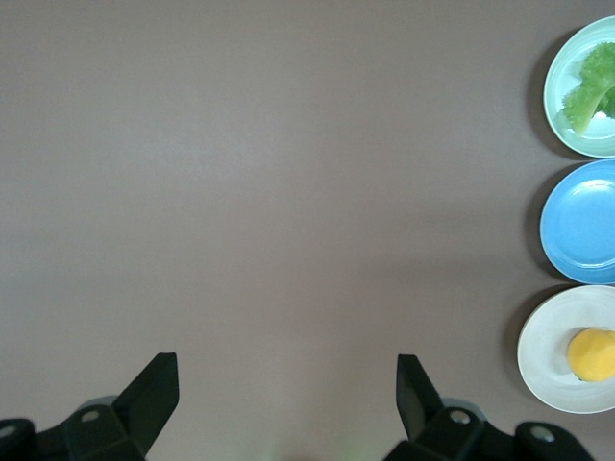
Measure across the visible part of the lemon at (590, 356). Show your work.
Actual span ≈ 8.4 cm
Edge pixels: (590, 327), (590, 381)
Span in the image = 381 - 327 = 54 px
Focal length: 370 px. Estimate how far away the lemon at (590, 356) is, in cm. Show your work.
Distance = focal length * actual span / span in the image = 370 * 8.4 / 54 = 57.6 cm
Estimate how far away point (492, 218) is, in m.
0.603
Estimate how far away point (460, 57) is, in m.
0.568
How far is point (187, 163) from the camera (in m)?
0.614
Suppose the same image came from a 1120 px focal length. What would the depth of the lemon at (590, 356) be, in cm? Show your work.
Distance = focal length * actual span / span in the image = 1120 * 8.4 / 54 = 174.2 cm
